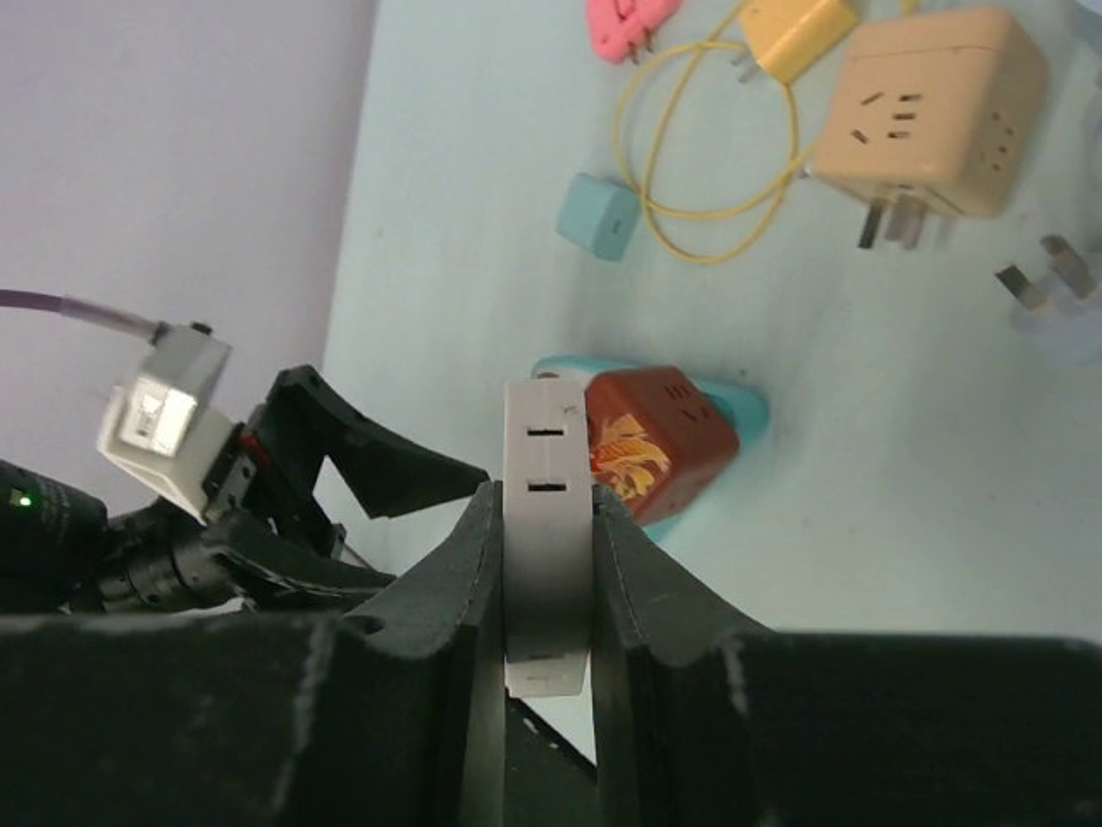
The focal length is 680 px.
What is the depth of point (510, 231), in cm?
51.5
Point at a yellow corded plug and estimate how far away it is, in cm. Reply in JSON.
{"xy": [796, 28], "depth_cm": 30.3}
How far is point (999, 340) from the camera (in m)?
0.26
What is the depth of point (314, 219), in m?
0.79
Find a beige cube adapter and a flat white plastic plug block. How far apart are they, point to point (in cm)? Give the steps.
Beige cube adapter: pixel (930, 112), depth ≈ 22.5 cm
Flat white plastic plug block: pixel (546, 422), depth ≈ 13.2 cm
Difference in the image plane ≈ 16.5 cm
Depth difference = 22.5 − 13.2 = 9.3 cm
Straight-line distance = √(difference in the image plane² + depth difference²) = √(16.5² + 9.3²) = 18.9 cm
